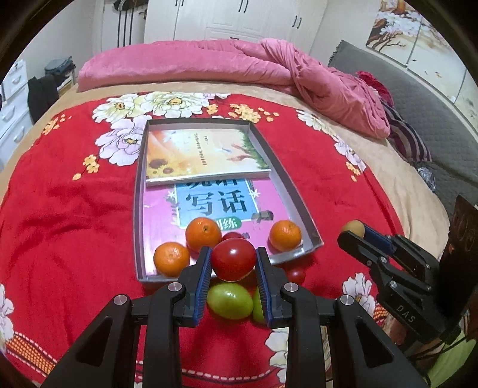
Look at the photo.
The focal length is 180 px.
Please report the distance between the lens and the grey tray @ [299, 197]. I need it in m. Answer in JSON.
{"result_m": 0.267}

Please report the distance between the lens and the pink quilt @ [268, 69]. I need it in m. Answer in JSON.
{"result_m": 0.618}

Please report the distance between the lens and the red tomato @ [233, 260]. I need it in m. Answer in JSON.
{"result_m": 0.103}

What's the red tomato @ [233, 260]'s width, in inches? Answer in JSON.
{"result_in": 1.1}

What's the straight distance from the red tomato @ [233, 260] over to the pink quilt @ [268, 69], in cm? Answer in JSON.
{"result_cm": 80.8}

